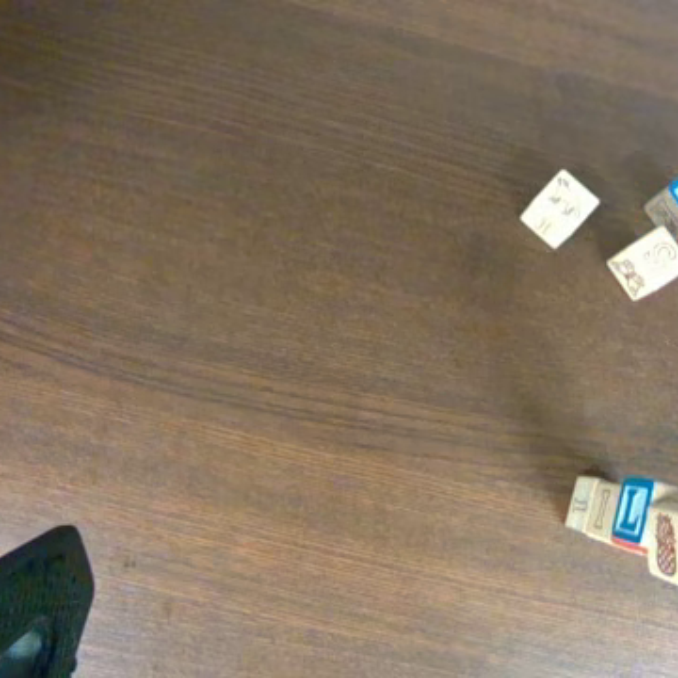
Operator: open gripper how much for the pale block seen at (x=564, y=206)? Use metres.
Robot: Something like 0.039 m.
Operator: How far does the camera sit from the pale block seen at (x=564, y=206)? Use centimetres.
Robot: 36.5 cm or so.
